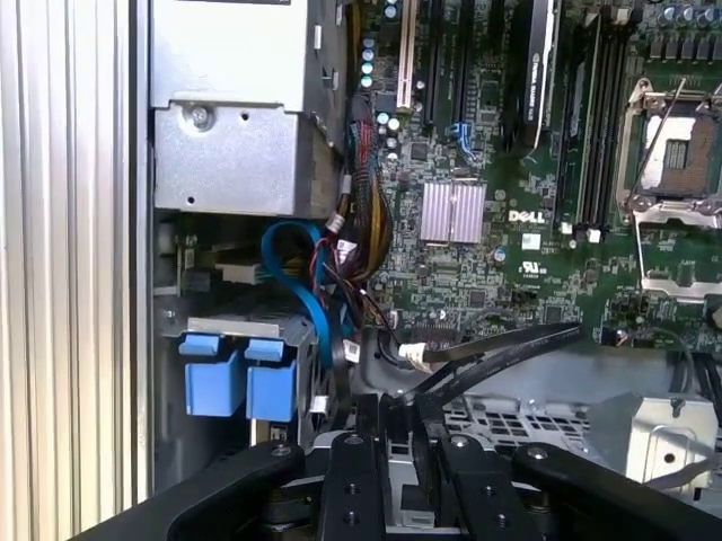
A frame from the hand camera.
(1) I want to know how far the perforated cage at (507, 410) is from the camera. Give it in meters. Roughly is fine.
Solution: 0.35 meters
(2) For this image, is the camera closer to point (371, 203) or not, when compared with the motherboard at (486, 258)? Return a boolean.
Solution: true
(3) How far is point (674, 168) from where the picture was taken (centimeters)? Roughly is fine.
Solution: 31 centimeters
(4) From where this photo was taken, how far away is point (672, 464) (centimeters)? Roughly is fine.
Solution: 26 centimeters
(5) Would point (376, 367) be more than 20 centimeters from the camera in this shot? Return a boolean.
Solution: true
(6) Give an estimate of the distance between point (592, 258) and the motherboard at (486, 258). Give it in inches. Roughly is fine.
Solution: 3 inches
